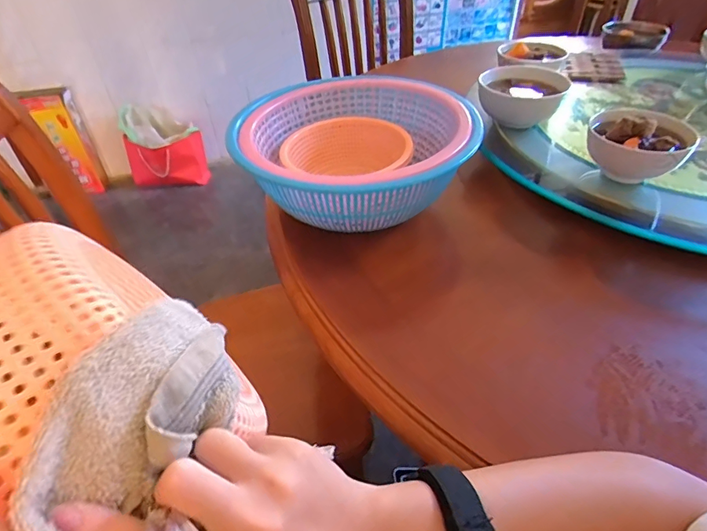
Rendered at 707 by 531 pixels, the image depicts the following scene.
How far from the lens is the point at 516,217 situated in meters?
0.626

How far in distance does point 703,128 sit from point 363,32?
0.936 meters

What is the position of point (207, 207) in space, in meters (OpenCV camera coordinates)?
(-0.709, -0.283, 2.132)

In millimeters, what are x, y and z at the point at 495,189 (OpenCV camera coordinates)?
(210, -111, 647)

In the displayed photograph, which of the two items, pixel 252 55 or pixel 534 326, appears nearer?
pixel 534 326

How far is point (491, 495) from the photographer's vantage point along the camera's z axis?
0.913 ft

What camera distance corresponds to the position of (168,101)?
6.755 ft

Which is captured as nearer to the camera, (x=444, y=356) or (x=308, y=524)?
(x=308, y=524)

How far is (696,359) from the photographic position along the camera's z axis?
39.8cm

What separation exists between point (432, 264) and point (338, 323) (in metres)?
0.141

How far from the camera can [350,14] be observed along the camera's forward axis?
1.254 m

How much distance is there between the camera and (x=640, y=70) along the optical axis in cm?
78.8

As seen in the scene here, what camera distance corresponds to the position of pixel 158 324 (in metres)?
0.212

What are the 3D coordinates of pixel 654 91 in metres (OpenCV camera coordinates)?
(0.507, -0.292, 0.739)

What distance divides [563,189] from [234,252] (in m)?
1.476

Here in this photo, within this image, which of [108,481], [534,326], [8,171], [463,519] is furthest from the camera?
[8,171]

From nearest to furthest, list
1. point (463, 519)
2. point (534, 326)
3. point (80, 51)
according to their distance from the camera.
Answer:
point (463, 519)
point (534, 326)
point (80, 51)

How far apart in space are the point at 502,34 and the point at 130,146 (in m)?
1.895

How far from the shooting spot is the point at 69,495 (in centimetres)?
17.4

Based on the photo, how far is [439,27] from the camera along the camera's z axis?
2148 millimetres

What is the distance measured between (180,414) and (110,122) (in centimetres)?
226.2

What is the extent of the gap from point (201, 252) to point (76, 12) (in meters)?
1.093

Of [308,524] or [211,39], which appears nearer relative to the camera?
[308,524]
